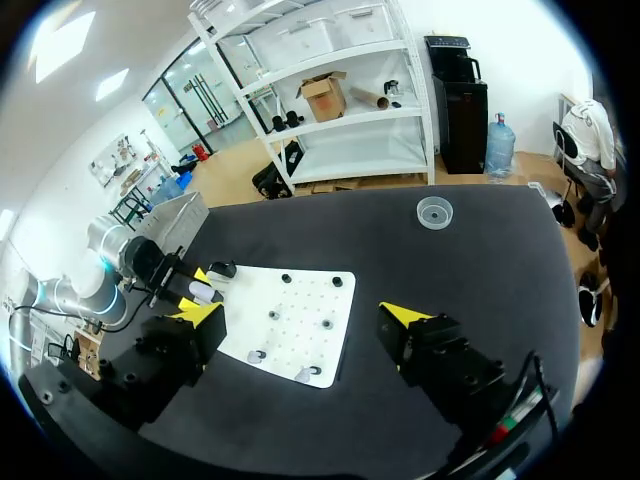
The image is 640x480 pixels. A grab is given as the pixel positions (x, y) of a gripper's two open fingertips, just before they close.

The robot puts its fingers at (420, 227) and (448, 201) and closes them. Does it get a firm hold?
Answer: Yes

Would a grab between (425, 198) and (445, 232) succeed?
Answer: Yes

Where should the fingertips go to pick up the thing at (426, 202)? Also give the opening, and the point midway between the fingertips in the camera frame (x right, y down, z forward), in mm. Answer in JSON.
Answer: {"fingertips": [[410, 210], [458, 217]], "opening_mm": 83, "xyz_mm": [204, -31, 295]}

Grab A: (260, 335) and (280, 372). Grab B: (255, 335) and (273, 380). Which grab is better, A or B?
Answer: B

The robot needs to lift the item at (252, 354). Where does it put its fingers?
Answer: [[252, 339], [272, 377]]

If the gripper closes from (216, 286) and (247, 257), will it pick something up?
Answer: No

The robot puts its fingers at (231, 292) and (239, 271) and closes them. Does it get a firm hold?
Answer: No

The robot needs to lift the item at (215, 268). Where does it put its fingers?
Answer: [[231, 282], [238, 262]]

